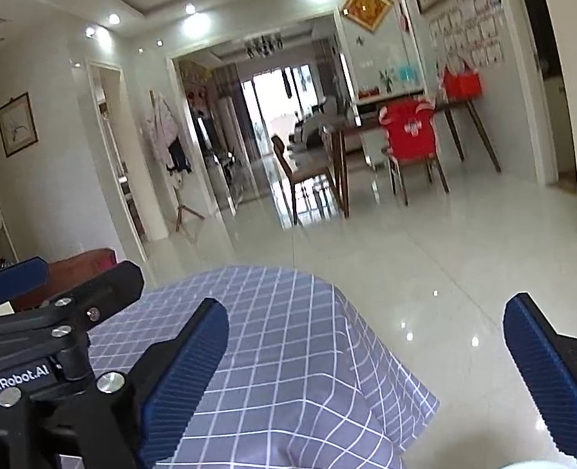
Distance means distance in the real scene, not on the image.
Euclidean pixel (410, 356)–pixel (428, 220) - 1.39 m
viewer distance to pixel (428, 220) - 2.51 m
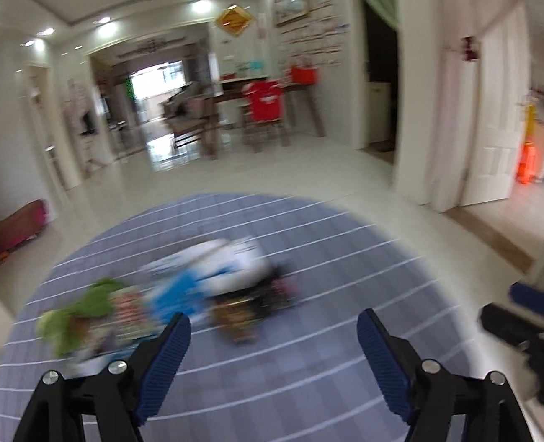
Euclidean pixel (118, 139)–pixel (354, 31) - 3.98 m
viewer distance to pixel (332, 440) - 0.12 m
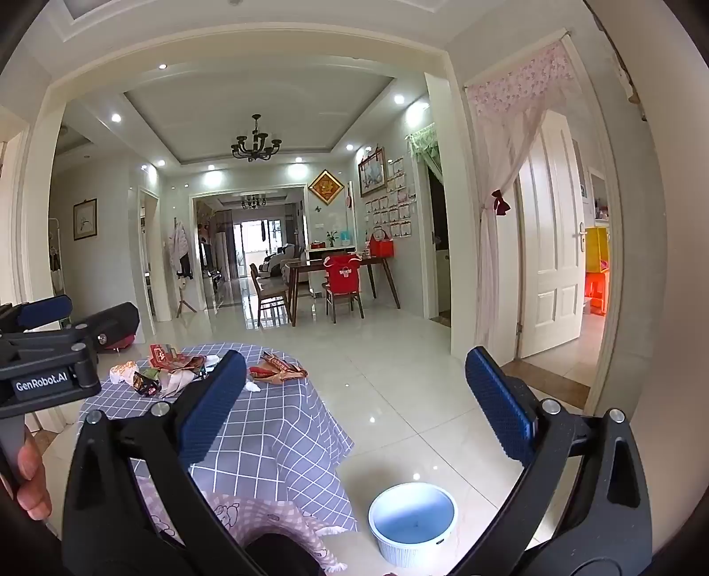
Euclidean pixel (372, 287)–pixel (374, 276) - 0.19 m
viewer distance to pixel (372, 287) - 4.18 m
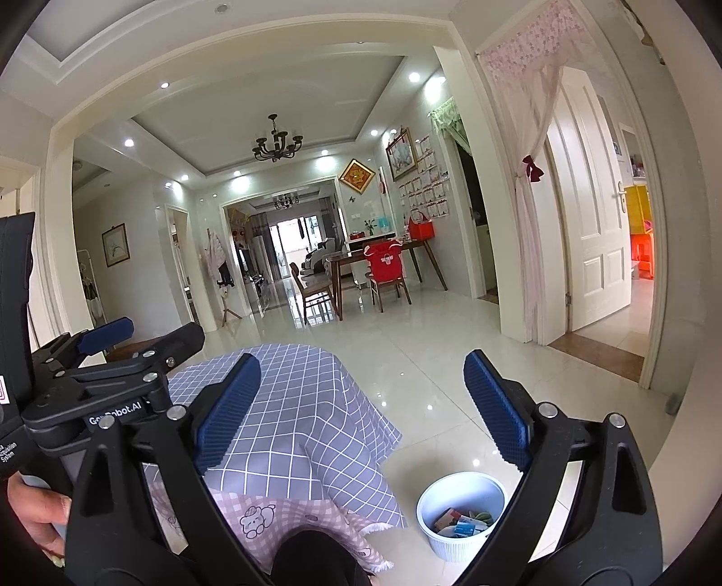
Euclidean pixel (200, 84)–pixel (408, 203) - 3.07 m
viewer distance to pixel (460, 354) - 1.74 m
